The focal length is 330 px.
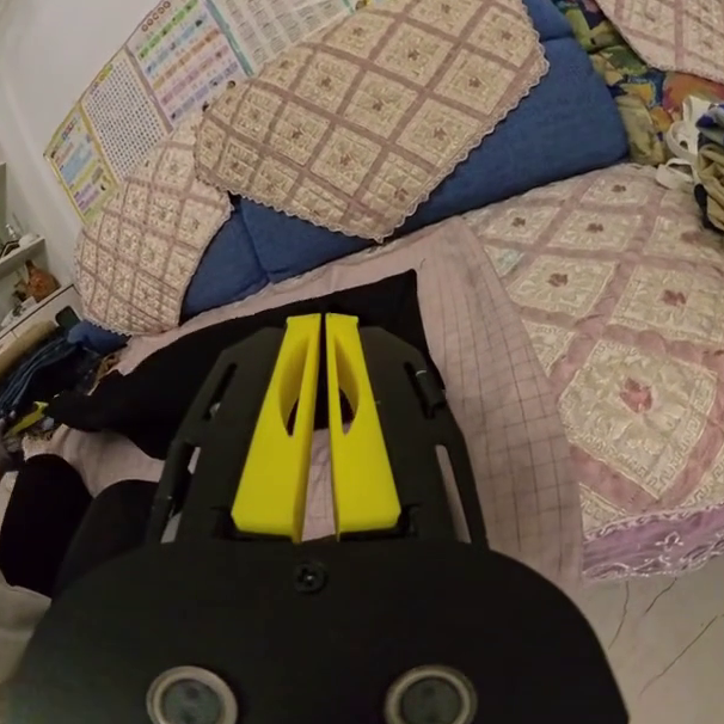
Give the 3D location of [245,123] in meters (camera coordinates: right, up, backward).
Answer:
(-0.363, 0.745, -0.843)

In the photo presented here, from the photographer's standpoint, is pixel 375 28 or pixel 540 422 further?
pixel 375 28

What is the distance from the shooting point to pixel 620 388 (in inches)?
11.55

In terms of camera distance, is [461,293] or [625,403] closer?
[625,403]

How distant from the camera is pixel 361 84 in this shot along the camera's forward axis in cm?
69.6

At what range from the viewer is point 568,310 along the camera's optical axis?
418 mm

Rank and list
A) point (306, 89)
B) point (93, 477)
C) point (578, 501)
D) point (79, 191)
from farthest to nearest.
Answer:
point (79, 191) → point (306, 89) → point (93, 477) → point (578, 501)

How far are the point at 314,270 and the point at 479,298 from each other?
0.622 meters

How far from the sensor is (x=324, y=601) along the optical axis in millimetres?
47

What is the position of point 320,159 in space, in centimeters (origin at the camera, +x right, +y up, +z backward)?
(-10.8, 55.0, -80.2)

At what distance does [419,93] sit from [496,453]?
2.739 ft

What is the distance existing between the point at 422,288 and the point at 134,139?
1.820m

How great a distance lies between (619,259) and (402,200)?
532 millimetres

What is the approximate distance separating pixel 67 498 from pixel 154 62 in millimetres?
1861

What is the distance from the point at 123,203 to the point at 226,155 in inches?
23.27

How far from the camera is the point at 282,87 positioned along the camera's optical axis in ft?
2.490

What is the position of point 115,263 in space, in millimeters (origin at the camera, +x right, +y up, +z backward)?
(-1103, 413, -1199)

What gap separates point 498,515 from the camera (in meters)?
0.300

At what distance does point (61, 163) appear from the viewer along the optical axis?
1.382 metres

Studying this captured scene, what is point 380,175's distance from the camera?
2.502ft

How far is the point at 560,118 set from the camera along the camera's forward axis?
0.598 metres

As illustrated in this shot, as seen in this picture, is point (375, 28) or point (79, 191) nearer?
point (375, 28)

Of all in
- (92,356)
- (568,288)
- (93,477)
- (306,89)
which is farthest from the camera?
(92,356)
